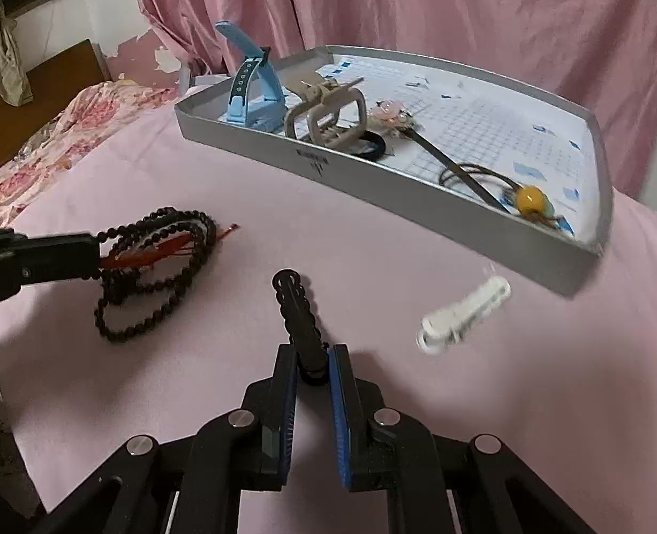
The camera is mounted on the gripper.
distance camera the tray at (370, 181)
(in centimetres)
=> Relative to the camera, the tray at (370, 181) sits at a depth of 17cm.
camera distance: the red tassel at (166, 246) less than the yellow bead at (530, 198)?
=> No.
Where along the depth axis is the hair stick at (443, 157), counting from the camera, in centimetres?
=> The hair stick at (443, 157) sits 21cm from the camera.
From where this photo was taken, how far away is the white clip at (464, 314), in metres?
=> The white clip at (464, 314) is at a depth of 0.13m.
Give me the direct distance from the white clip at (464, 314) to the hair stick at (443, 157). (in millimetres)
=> distance from the white clip at (464, 314) to the hair stick at (443, 157) is roughly 126mm
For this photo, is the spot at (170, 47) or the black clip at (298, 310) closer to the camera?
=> In the comparison between the spot at (170, 47) and the black clip at (298, 310), the closer to the camera is the black clip at (298, 310).
